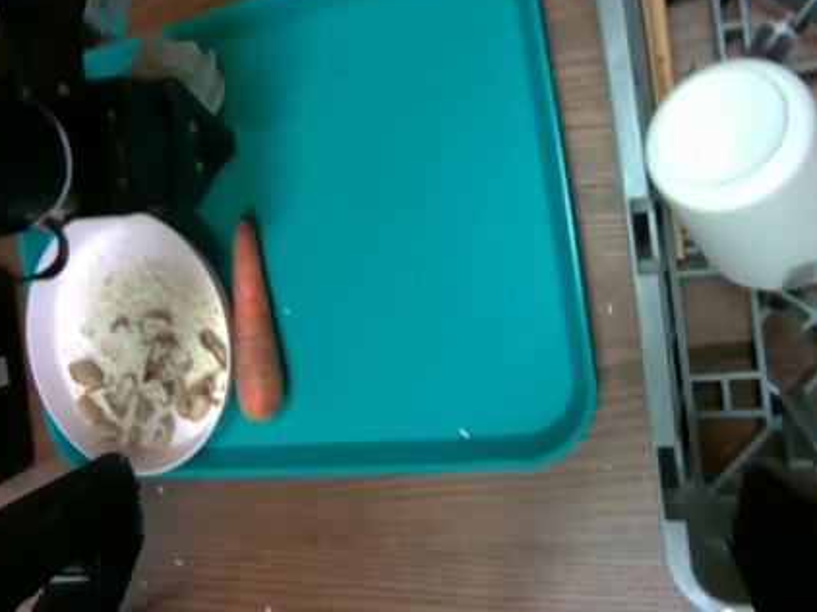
Question: How far do the arm's fingertips sit from the bowl at 134,295?
Answer: About 40.4 centimetres from the bowl at 134,295.

Question: What is the lateral distance, with direction, from the gripper tips to the teal plastic tray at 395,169?
Answer: 2.6 centimetres to the left.

Question: What is the fingertip distance to the small orange carrot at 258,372?
Answer: About 31.8 centimetres.

Question: 19 centimetres forward along the gripper axis — would that still leave it short of the teal plastic tray? True or false?
Answer: true

